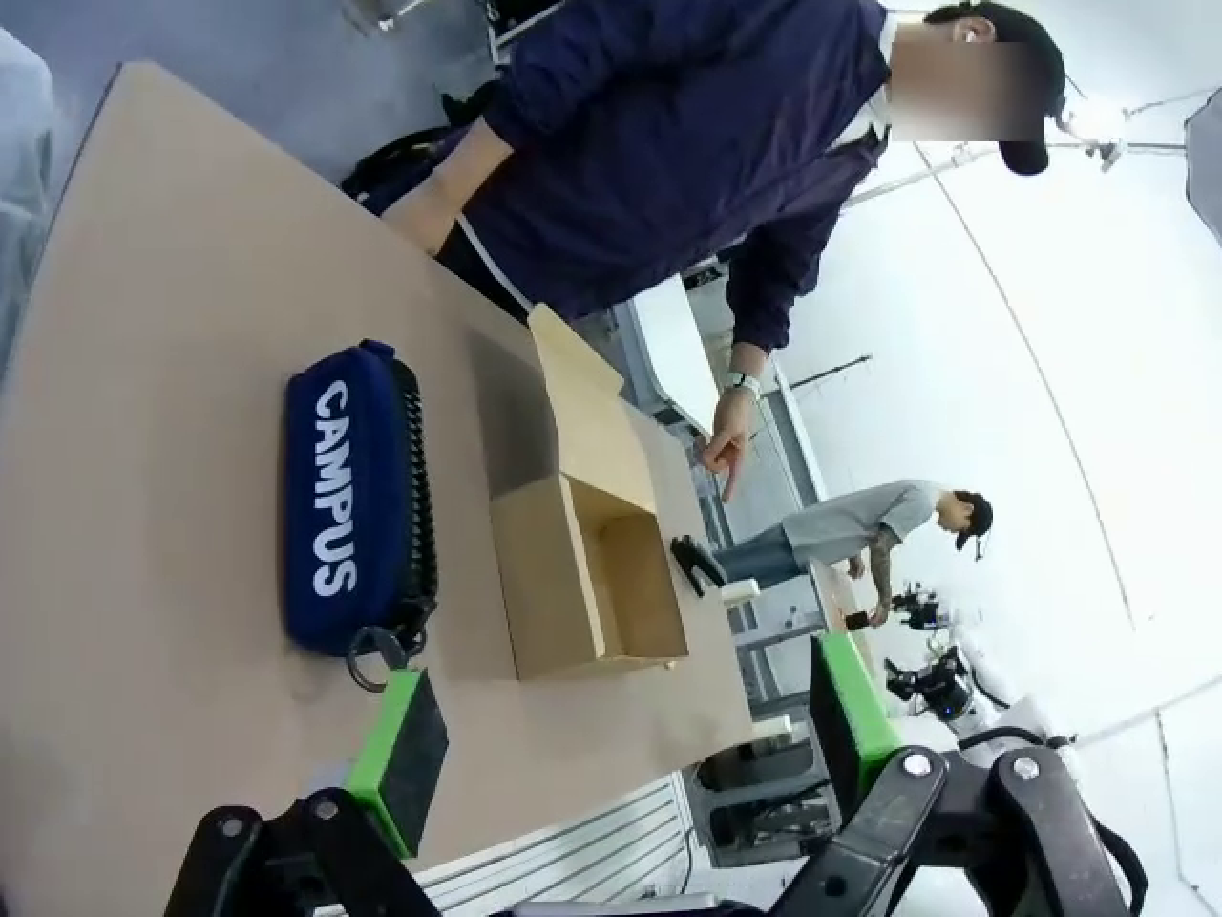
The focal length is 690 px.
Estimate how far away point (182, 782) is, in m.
0.30
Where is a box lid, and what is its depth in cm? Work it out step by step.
Location: (600, 453)
Opposite edges: (558, 318), (611, 494)
Size in pixels = √((611 - 558)² + (494 - 318)²) = 184 px
Physical size ≈ 21.3 cm
Depth = focal length · physical size / size in pixels = 690 · 21.3 / 184 = 79.9 cm
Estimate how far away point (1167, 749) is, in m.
2.85
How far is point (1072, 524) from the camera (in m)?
3.58
